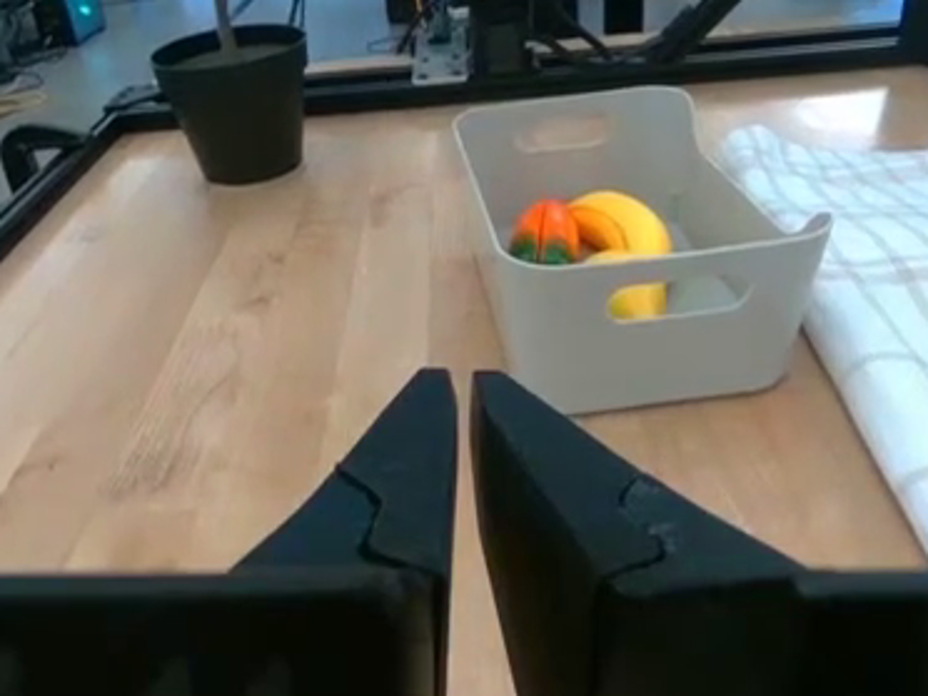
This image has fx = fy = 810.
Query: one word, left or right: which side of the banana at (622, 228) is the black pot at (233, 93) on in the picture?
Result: left
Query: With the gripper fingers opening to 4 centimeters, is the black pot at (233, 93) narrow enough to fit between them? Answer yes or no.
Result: No
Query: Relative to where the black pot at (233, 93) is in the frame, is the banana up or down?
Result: down
